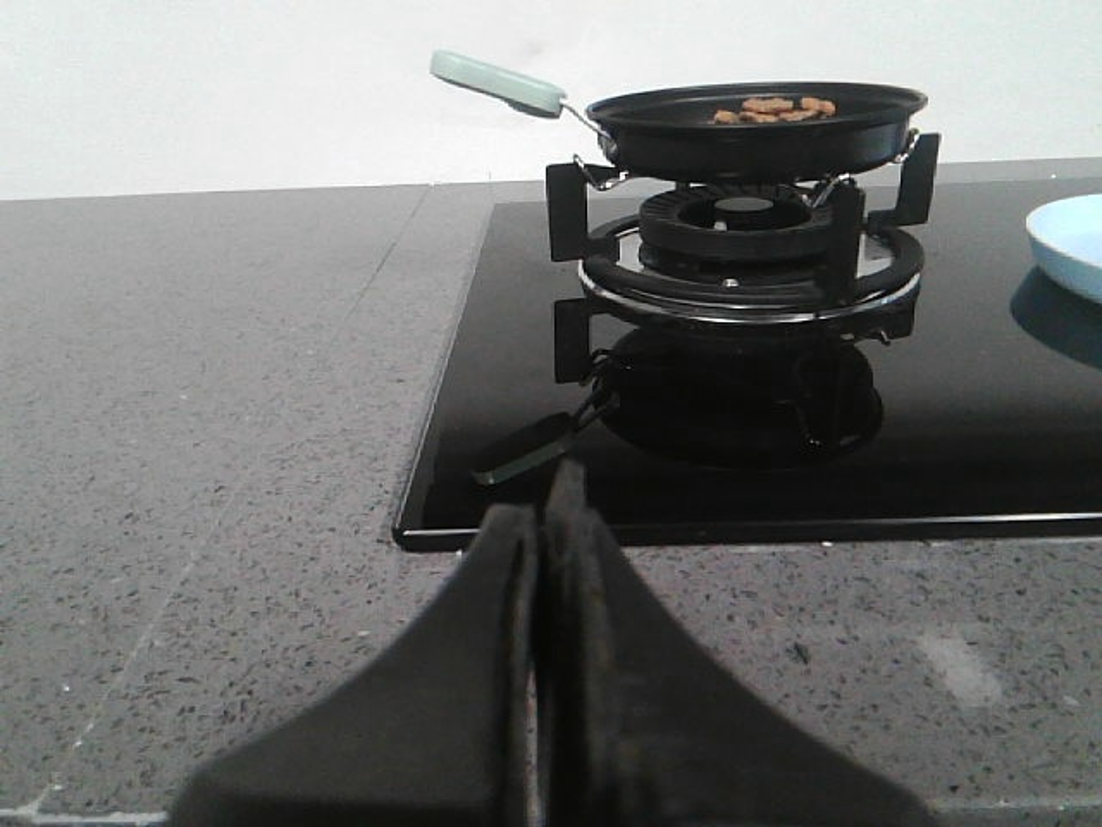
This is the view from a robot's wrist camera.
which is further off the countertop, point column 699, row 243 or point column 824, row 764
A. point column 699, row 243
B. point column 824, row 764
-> B
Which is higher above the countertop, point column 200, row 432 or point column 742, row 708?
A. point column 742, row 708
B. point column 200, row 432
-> A
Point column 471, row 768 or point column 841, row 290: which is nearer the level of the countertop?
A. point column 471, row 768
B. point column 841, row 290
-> B
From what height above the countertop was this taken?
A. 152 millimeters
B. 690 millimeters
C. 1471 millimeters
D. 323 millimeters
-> A
